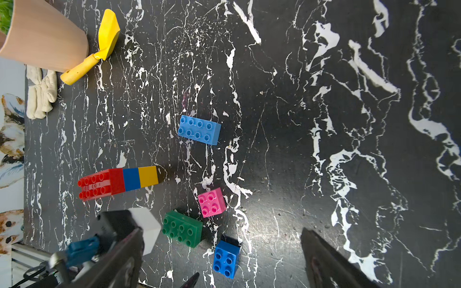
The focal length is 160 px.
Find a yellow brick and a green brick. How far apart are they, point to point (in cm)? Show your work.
Yellow brick: pixel (148, 172), depth ≈ 28.1 cm
Green brick: pixel (181, 227), depth ≈ 25.0 cm
Gap across the image ≈ 10.0 cm
Depth gap = 28.1 - 25.0 = 3.1 cm
Distance = sqrt(gap across the image^2 + depth gap^2) = sqrt(10.0^2 + 3.1^2) = 10.5 cm
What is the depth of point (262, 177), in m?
0.22
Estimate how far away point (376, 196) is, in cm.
17.6
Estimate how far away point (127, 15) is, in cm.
34.3
